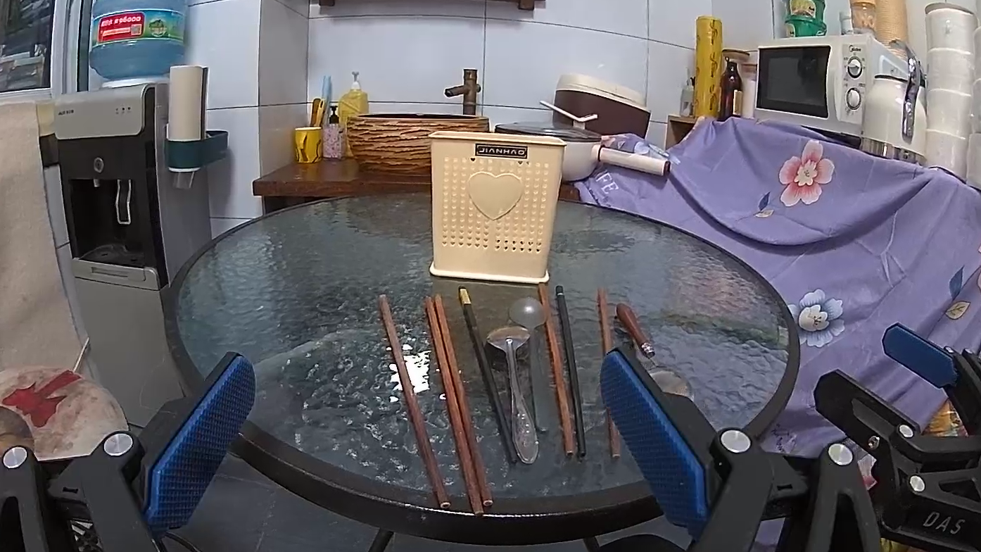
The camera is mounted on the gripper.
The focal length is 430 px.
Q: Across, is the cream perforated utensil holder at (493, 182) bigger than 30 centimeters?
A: No.
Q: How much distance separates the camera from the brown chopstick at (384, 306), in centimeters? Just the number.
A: 40.6
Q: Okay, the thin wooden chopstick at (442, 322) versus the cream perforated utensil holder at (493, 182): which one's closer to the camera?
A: thin wooden chopstick
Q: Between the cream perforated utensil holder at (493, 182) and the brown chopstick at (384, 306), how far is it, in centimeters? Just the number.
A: 16.6
